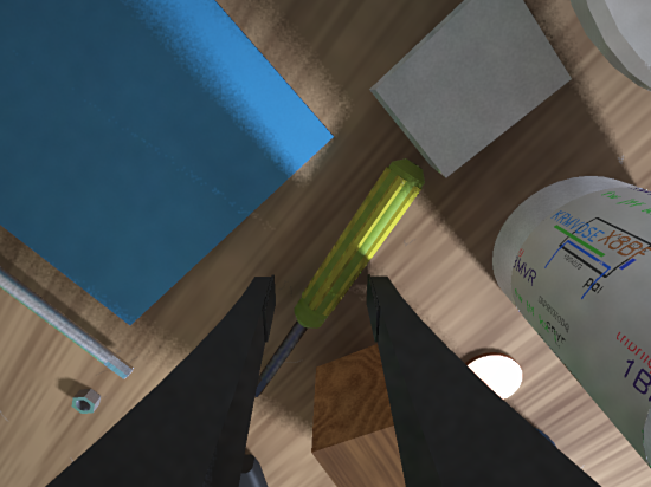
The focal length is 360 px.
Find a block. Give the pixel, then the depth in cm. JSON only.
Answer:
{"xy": [359, 434], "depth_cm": 11.5}

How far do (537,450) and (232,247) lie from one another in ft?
0.34

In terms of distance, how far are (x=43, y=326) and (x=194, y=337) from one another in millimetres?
64

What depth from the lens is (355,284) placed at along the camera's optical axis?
138 millimetres

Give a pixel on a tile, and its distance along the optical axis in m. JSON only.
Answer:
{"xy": [108, 115], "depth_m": 0.112}

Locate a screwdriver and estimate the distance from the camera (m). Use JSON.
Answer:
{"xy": [349, 255], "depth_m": 0.119}

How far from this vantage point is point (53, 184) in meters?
0.12

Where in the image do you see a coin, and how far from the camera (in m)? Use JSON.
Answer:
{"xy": [497, 372], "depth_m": 0.150}

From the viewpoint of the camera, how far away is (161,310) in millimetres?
144

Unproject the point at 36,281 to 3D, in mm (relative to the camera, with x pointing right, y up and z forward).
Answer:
(-114, -15, 139)

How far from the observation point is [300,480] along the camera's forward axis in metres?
0.18

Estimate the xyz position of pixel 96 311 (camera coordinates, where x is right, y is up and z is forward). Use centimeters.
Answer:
(-9.3, -2.7, 14.4)

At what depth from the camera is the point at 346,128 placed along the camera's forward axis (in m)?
0.12

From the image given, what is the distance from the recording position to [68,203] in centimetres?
12.3

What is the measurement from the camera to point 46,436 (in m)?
0.17

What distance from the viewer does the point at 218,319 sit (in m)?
0.14

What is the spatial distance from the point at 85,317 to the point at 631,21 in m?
0.20

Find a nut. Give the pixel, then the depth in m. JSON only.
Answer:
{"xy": [85, 401], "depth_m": 0.163}

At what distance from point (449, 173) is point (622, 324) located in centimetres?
5.2
